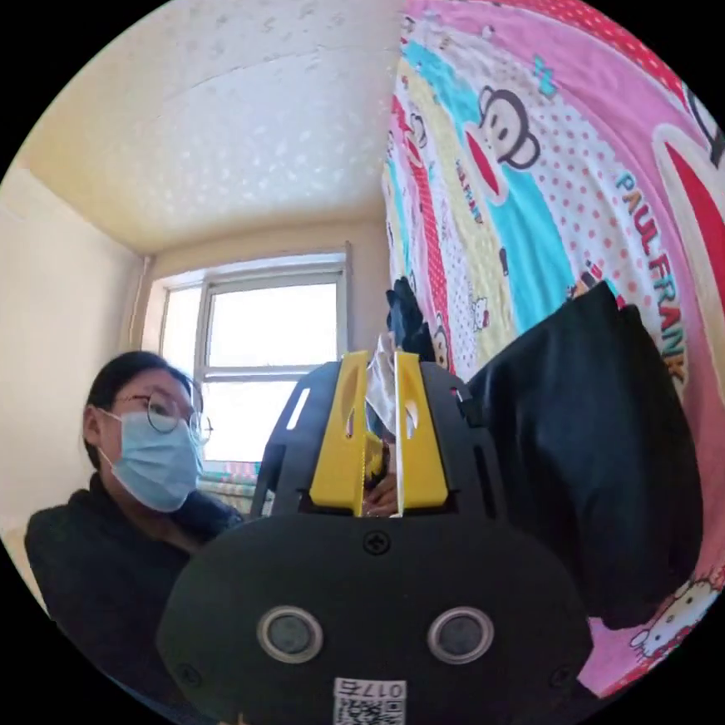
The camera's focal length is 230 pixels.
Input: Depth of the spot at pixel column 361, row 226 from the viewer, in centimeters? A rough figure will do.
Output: 152 centimeters.
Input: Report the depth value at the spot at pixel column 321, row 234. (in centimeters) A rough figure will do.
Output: 152 centimeters.
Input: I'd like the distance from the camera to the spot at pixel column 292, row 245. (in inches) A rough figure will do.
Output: 60 inches.
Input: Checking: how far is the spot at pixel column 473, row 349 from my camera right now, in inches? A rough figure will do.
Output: 14 inches.
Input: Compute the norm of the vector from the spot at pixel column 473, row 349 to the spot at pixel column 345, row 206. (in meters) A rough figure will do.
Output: 1.44 meters.
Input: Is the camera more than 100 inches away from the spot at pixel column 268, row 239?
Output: No.
